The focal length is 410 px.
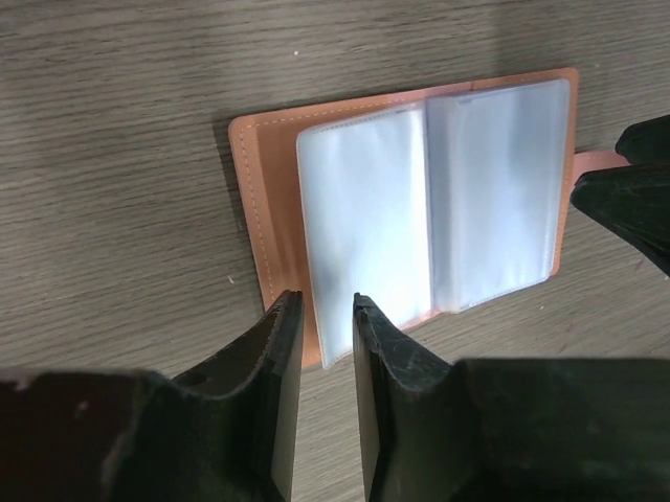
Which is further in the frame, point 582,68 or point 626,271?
point 626,271

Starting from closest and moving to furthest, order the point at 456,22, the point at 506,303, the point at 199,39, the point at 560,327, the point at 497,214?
the point at 199,39 → the point at 456,22 → the point at 497,214 → the point at 506,303 → the point at 560,327

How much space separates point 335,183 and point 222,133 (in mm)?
42

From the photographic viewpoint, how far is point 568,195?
0.204 m

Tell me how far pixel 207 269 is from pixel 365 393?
8.6 centimetres

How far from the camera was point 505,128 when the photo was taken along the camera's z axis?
0.557ft

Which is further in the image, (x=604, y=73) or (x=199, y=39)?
(x=604, y=73)

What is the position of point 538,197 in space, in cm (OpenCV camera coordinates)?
(9.4, -2.6, 18.9)

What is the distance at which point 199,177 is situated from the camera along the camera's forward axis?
142 millimetres

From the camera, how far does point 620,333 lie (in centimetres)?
27.3

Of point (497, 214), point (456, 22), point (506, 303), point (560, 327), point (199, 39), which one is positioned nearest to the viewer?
point (199, 39)

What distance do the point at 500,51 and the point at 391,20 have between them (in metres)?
0.052

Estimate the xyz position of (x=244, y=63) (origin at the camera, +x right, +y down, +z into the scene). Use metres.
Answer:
(-0.030, -0.063, 0.135)

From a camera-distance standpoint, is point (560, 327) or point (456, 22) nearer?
point (456, 22)

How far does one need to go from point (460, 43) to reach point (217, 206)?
113 millimetres

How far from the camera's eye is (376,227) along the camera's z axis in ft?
0.526

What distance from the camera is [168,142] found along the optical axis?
134 millimetres

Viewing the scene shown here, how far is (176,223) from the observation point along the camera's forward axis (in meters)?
0.144

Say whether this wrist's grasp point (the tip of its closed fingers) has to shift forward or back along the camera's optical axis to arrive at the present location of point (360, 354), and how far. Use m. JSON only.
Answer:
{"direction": "back", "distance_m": 0.045}

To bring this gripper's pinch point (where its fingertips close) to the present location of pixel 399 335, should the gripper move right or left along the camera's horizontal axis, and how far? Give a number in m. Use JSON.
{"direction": "right", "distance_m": 0.019}

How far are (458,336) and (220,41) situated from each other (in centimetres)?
17.3

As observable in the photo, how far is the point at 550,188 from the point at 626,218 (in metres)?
0.057

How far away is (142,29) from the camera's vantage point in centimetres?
12.1

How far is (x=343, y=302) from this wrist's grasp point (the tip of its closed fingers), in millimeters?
16

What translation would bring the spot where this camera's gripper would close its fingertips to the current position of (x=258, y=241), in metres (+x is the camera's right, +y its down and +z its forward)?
(-0.025, -0.023, 0.002)

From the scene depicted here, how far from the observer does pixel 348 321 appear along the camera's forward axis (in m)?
0.167

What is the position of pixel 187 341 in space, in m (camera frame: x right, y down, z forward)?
(-0.058, 0.035, 0.160)
